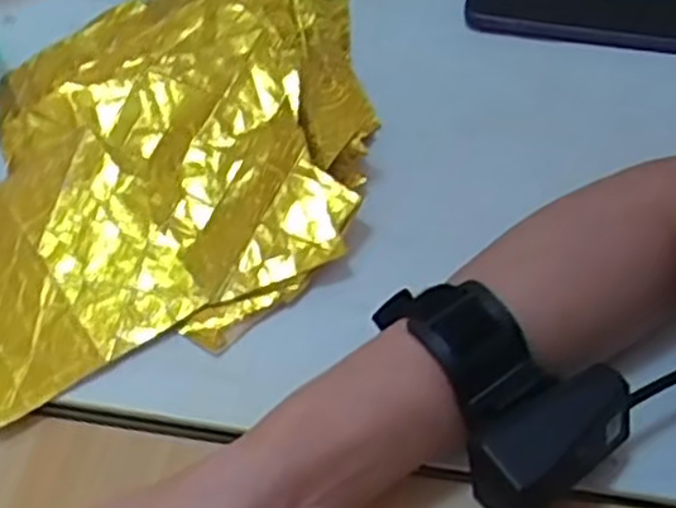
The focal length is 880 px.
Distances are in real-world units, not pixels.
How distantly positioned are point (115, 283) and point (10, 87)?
0.571ft

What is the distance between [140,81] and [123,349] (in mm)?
160

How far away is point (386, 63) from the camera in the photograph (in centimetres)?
55.8

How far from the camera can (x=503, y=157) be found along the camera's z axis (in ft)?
1.87

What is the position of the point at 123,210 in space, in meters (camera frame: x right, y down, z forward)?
(-0.111, -0.022, 0.457)

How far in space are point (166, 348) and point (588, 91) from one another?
1.006 ft

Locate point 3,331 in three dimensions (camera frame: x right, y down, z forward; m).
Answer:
(-0.162, 0.038, 0.433)

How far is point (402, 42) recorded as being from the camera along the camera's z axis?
1.851 feet

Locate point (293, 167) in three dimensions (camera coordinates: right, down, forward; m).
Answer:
(-0.023, -0.045, 0.458)

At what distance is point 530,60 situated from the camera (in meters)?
0.56

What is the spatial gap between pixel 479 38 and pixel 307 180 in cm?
17.9

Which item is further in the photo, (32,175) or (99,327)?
(32,175)

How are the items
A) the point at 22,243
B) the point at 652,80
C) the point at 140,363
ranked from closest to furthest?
1. the point at 140,363
2. the point at 22,243
3. the point at 652,80

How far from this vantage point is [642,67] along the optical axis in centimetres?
54.5

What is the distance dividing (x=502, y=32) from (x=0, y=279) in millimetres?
334

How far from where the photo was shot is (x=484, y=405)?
351 millimetres

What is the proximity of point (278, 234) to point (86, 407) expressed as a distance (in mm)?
122

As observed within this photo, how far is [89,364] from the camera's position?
1.372 ft

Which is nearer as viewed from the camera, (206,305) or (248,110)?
(206,305)

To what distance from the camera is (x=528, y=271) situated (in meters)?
0.36

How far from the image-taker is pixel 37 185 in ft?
1.55

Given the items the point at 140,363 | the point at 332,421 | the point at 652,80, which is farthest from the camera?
the point at 652,80
